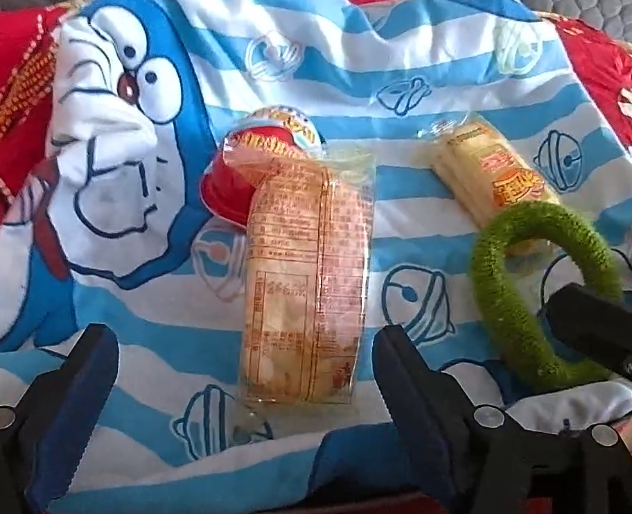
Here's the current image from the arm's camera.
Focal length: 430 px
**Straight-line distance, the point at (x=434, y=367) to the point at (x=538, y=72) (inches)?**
That's roughly 7.6 inches.

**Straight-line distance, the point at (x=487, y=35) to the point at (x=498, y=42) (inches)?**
That's roughly 0.3 inches.

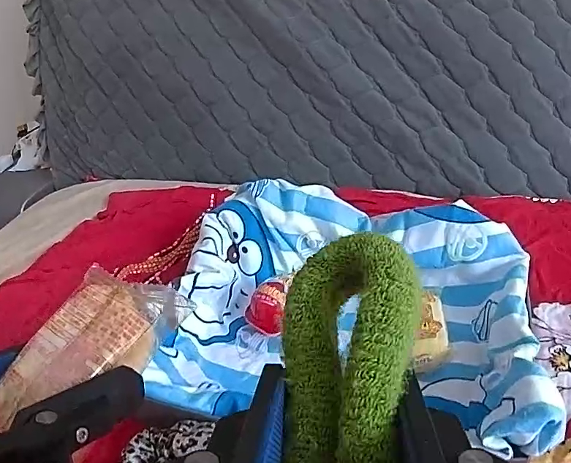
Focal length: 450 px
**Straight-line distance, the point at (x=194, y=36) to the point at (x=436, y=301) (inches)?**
That's roughly 22.0 inches.

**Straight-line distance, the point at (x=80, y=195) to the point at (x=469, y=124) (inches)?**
That's roughly 25.0 inches.

